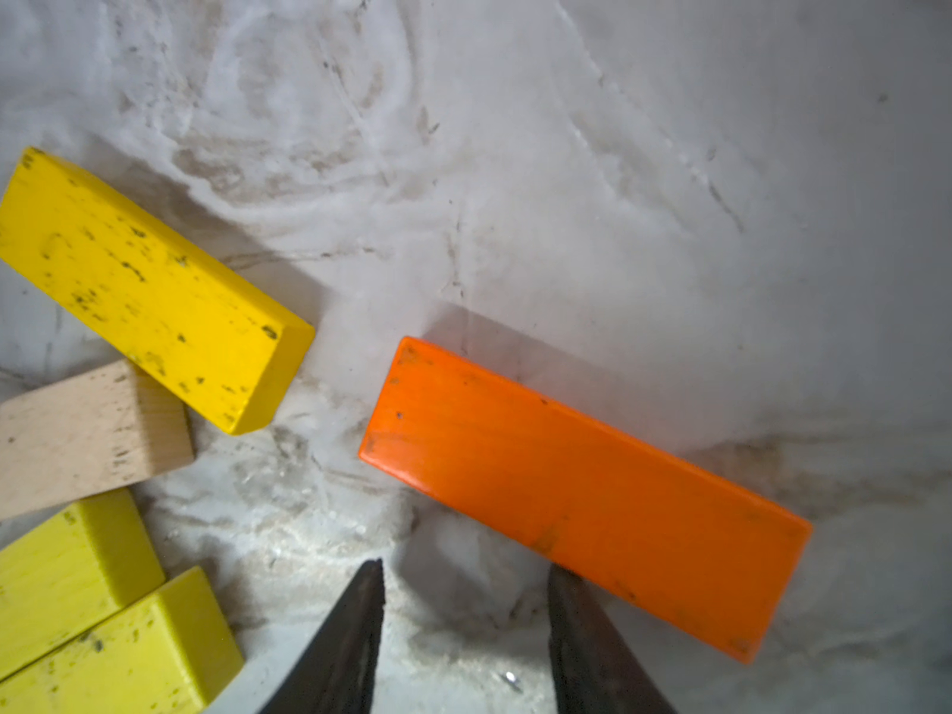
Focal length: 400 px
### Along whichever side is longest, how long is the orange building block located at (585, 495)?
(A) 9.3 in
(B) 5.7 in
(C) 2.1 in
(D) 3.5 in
(D)

